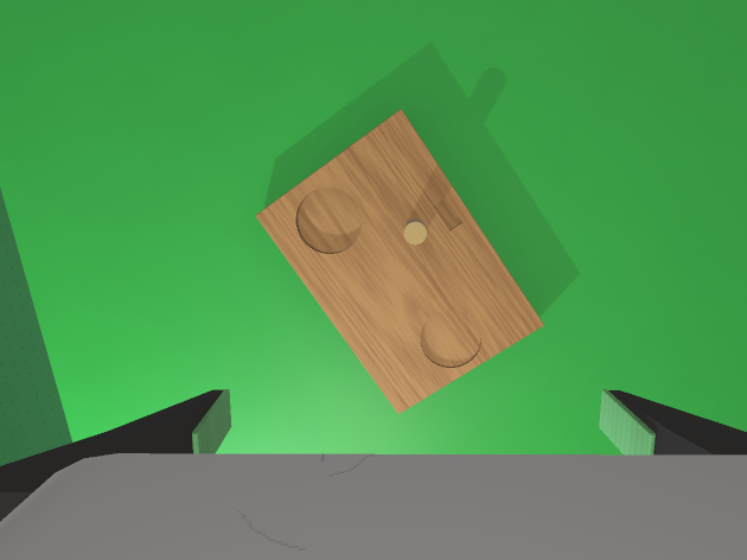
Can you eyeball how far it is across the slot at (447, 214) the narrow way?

0.011 meters

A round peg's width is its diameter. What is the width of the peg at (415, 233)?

0.016 meters

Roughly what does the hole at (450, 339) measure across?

0.047 meters

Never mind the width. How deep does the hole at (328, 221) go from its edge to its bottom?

0.007 meters

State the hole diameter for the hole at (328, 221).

0.050 meters

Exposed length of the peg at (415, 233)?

0.026 meters

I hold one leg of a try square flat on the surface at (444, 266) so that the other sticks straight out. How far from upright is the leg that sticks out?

0°

